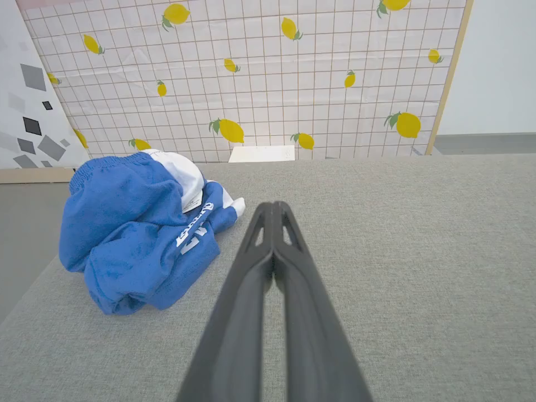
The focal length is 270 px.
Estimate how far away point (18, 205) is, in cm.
105.4
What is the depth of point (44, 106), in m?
0.915
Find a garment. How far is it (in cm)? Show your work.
Pixel: (140, 244)
Edge pixels: (89, 293), (186, 158)
Size in pixels = √((186 - 89)² + (293 - 158)²) = 166 px
Actual size ≈ 15.5 cm
Distance from the camera = focal length · actual size / size in pixels = 270 · 15.5 / 166 = 25.2 cm
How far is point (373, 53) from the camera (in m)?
0.761
